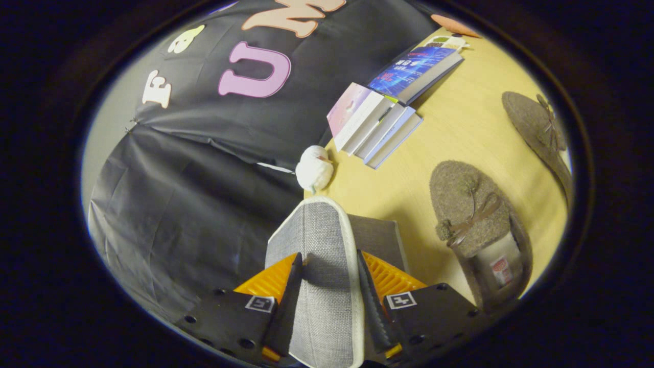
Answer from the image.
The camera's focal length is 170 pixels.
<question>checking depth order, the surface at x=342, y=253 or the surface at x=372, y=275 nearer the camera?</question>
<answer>surface at x=372, y=275</answer>
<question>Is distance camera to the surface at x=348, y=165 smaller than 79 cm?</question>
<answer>yes</answer>
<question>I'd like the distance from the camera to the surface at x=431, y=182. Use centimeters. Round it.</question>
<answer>24</answer>
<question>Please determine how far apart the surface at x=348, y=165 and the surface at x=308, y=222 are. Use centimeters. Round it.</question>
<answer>34</answer>
